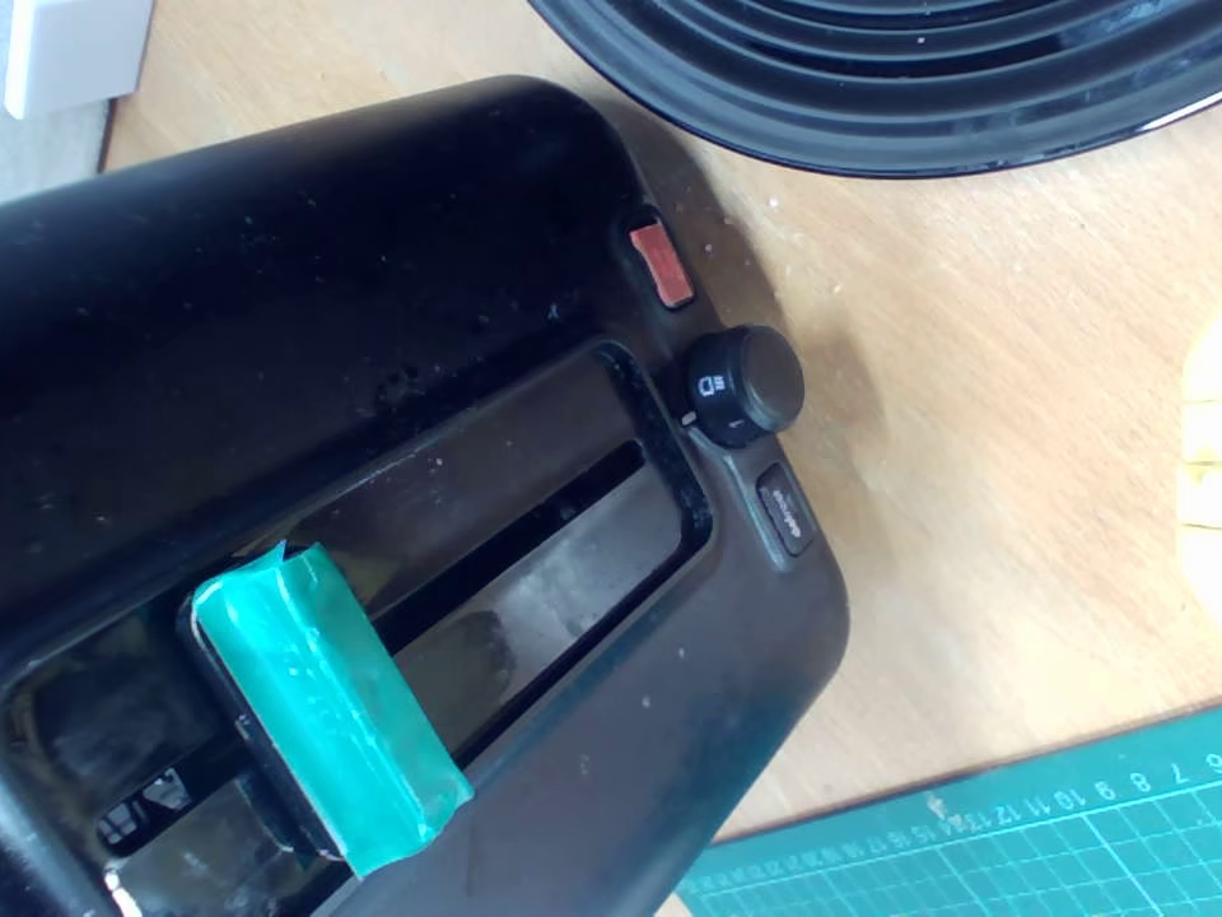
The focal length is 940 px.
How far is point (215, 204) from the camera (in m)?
0.216
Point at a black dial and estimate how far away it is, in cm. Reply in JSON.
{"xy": [747, 386], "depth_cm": 28.6}
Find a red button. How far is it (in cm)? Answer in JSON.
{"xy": [651, 243], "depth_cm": 30.3}
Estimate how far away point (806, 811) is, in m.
0.474
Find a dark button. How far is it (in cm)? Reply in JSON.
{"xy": [775, 488], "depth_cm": 31.8}
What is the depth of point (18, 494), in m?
0.173
